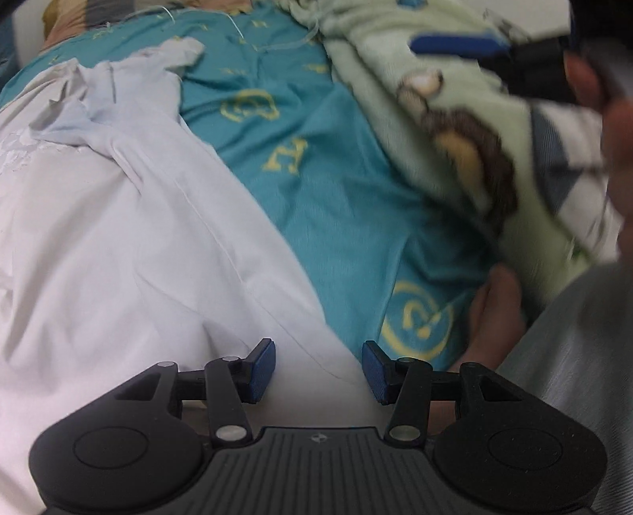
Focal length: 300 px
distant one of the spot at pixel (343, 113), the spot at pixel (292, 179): The spot at pixel (343, 113)
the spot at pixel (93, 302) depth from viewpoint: 14.0 centimeters
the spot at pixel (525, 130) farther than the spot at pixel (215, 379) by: 11.3 centimeters
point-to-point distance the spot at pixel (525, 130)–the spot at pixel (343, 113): 18.4 centimeters
